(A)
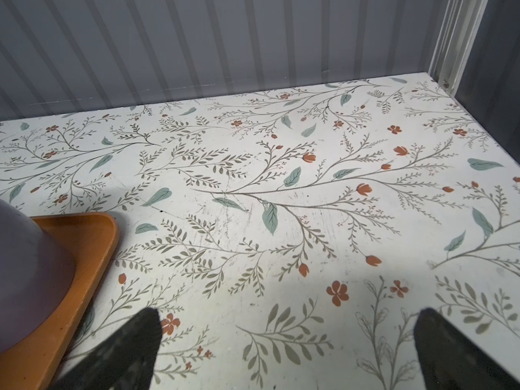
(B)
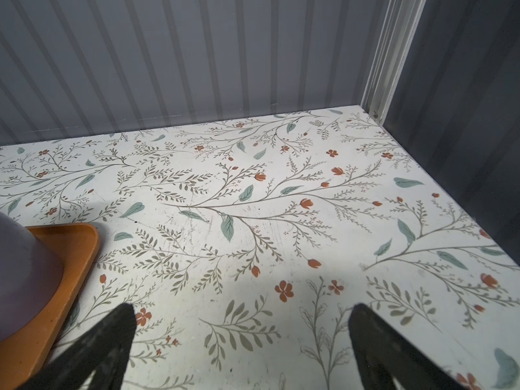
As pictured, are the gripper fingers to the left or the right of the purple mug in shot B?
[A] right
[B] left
A
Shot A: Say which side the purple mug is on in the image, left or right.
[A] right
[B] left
B
